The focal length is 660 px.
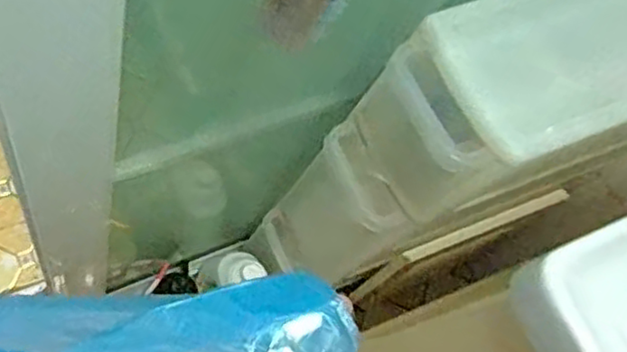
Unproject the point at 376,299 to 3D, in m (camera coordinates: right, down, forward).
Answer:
(0.096, 0.208, 1.178)

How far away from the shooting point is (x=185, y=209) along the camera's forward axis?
112.1 centimetres

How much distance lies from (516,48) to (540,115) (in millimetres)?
59

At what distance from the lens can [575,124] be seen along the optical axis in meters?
0.574

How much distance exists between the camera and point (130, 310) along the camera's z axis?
1.056 ft

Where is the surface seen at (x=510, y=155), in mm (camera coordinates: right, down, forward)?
(145, -16, 557)

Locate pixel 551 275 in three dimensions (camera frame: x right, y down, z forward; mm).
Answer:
(168, 73, 544)

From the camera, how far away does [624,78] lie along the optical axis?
0.594 m

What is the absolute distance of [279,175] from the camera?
1.126 metres

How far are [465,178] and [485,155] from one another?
0.036 meters

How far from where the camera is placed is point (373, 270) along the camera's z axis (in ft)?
3.468

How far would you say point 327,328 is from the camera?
31.5 cm

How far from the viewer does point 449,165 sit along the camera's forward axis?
0.603 m

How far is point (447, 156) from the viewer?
1.971 feet
